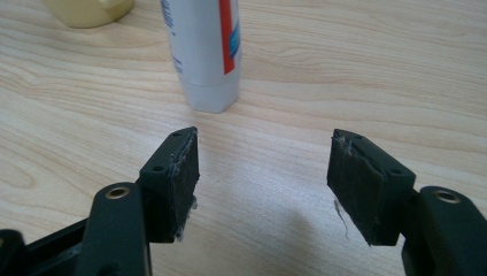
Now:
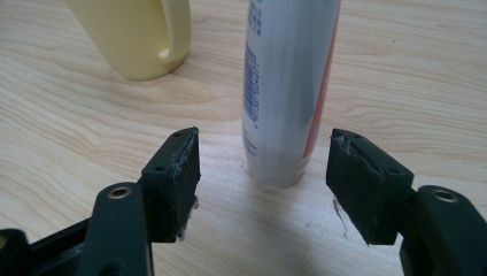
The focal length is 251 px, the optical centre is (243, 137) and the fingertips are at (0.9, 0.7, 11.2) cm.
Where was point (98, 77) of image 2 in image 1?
[37, 25]
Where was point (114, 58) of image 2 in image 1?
[55, 6]
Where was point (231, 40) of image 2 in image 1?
out of view
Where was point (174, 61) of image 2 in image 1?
[115, 7]
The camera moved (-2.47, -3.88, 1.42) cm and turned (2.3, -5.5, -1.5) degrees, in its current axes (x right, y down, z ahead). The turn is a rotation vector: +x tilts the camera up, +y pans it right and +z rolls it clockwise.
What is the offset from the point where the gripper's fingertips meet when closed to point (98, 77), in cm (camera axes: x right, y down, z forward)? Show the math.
Same point in image 1: (37, 25)
Lens distortion: small
Corrected for the turn = (37, 25) rotated by (-2.3, 5.5, 1.5) degrees = (80, 39)
Parallax in y = 39 - 77 = -38 px
Pixels from centre = 39 - 137 = -98 px
Depth = (focal length * move down - pixels from centre * move ahead) / parallax = (251 * (-3.88) - (-98) * 1.42) / (-38) = (-973.88 - (-139.16)) / (-38) = -834.72 / (-38) = 22.0 cm
Right of the camera = (x - centre x) * depth / focal length = (98 - 243) * 22.0 / 251 = -12.7 cm
Down from the camera = (y - centre y) * depth / focal length = (77 - 137) * 22.0 / 251 = -5.3 cm
From the fingertips = (right, down, depth) - fingertips = (-12.7, -5.3, 22.0) - (0.9, 0.7, 11.2) = (-13.6, -6.0, 10.8) cm
Between the fingers? no
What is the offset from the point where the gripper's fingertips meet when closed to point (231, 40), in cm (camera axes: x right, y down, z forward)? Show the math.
Same point in image 1: out of view, so can't triangulate
Depth by eye ≈ 23.9 cm
Right of the camera = (x - centre x) * depth / focal length = (231 - 243) * 23.9 / 251 = -1.1 cm
Down from the camera = (y - centre y) * depth / focal length = (40 - 137) * 23.9 / 251 = -9.2 cm
From the fingertips = (right, down, depth) - fingertips = (-1.1, -9.2, 23.9) - (0.9, 0.7, 11.2) = (-2.0, -9.9, 12.7) cm
Between the fingers? no
